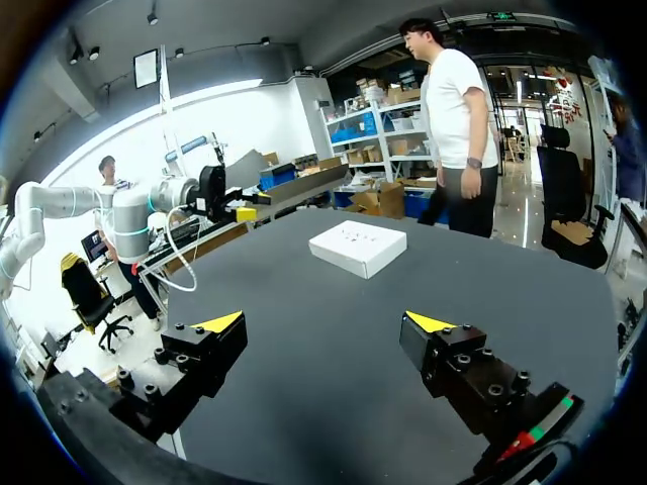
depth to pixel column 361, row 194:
2.35 m.
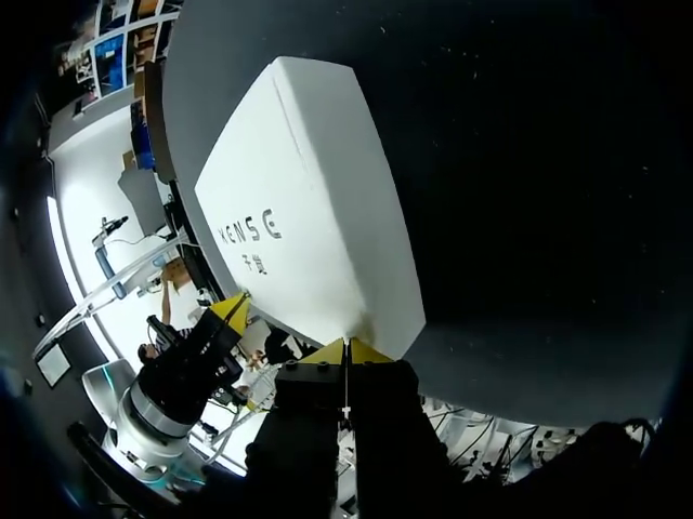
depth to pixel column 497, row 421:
0.68 m.
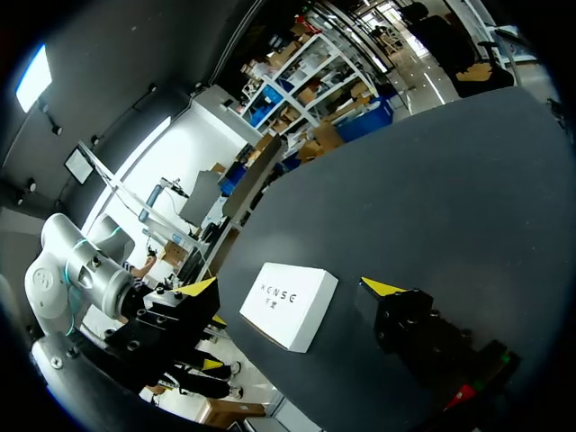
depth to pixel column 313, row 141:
2.16 m.
